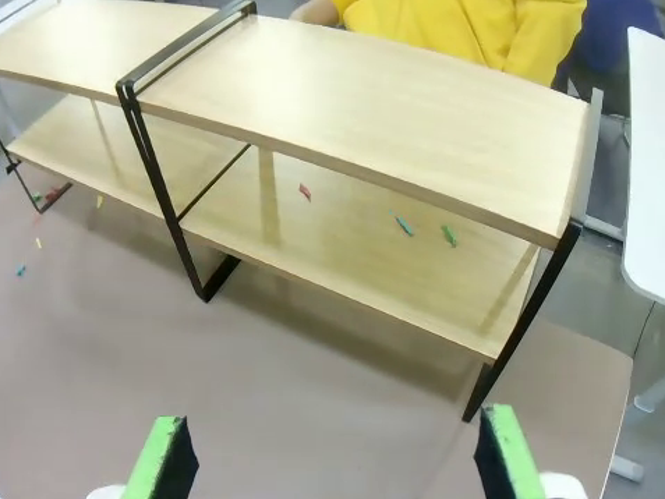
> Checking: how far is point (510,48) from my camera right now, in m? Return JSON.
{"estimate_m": 0.709}
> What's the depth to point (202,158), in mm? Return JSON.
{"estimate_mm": 665}
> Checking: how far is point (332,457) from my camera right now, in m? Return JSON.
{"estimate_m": 0.560}
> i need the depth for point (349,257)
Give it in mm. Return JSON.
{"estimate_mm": 545}
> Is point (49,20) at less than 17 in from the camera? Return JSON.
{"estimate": false}
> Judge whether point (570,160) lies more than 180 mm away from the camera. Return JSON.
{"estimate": true}
